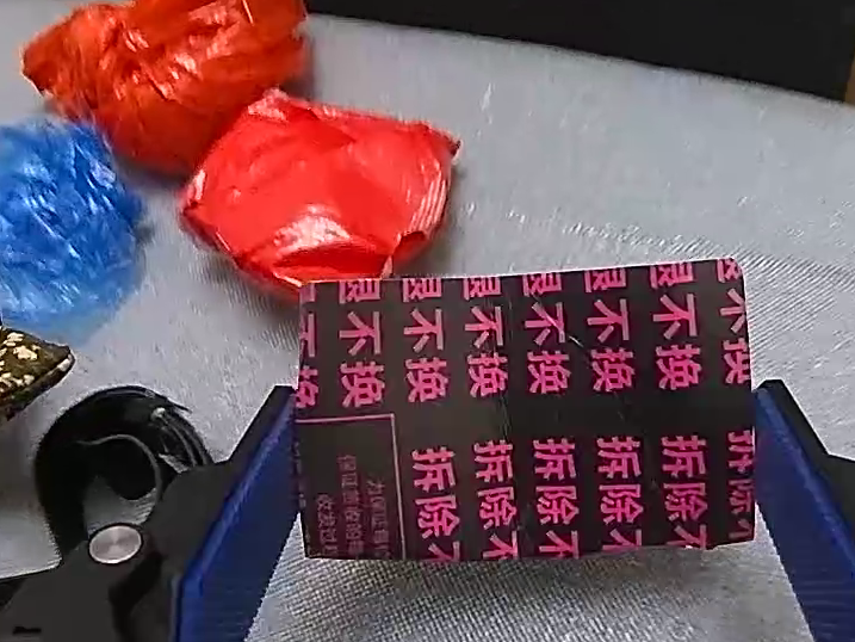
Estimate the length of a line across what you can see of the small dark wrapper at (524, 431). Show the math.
True span ≈ 4.6 cm
Edge pixels: (516, 275), (531, 556)
Span in the image = √((531 - 516)² + (556 - 275)²) = 281 px
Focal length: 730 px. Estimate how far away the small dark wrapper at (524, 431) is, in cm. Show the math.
Depth = focal length · true span / span in the image = 730 · 4.6 / 281 = 12.0 cm
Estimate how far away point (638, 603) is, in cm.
13.6
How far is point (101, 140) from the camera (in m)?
0.212
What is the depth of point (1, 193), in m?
0.201
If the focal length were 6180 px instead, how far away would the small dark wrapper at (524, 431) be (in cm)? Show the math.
Depth = focal length · true span / span in the image = 6180 · 4.6 / 281 = 101.2 cm
